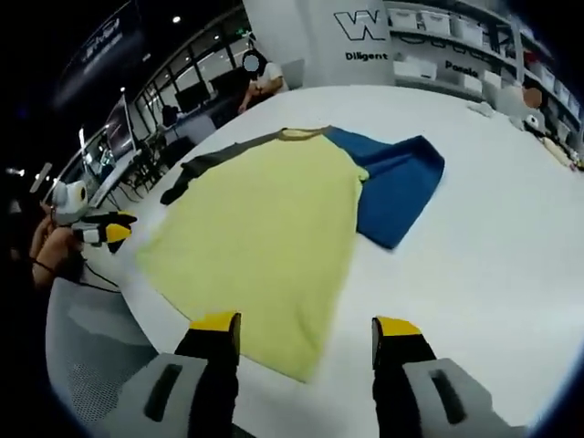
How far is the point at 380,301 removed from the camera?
0.504 feet

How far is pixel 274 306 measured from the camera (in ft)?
0.568

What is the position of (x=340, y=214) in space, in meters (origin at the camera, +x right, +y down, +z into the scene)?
(0.045, -0.016, 0.227)

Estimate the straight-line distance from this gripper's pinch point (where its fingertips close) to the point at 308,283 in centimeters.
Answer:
5.4

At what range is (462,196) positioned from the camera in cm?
20.0

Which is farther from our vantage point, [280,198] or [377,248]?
[280,198]

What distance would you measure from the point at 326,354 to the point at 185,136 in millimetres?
2727

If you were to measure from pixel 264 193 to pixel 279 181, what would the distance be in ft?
0.111

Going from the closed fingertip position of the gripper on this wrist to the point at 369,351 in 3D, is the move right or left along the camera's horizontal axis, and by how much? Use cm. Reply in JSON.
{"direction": "right", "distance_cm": 4.3}

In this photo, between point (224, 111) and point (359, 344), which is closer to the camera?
point (359, 344)

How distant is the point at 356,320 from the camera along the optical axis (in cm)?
14.8

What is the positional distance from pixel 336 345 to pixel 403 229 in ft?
0.456

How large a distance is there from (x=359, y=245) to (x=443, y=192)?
152 mm

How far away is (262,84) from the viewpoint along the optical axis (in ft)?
5.234

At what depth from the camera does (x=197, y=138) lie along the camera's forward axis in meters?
1.953

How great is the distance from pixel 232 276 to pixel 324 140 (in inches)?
12.06

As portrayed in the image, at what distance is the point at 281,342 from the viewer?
0.148m

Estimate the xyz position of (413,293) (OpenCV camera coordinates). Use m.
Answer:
(0.102, 0.060, 0.149)

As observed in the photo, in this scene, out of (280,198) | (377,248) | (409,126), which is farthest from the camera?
(409,126)

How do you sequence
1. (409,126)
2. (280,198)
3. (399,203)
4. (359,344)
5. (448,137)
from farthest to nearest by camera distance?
(409,126) → (448,137) → (280,198) → (399,203) → (359,344)

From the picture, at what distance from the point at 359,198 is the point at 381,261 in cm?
9.0

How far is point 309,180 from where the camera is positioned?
283 mm

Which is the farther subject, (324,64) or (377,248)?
(324,64)

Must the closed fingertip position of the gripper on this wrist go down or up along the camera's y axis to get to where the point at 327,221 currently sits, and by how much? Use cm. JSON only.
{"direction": "up", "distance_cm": 6.3}

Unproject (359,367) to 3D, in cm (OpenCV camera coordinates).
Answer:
(4.6, 11.3, 12.1)

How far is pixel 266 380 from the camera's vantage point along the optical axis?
0.127 meters

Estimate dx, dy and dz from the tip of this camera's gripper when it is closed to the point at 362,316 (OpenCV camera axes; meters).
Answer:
(0.041, 0.021, 0.022)
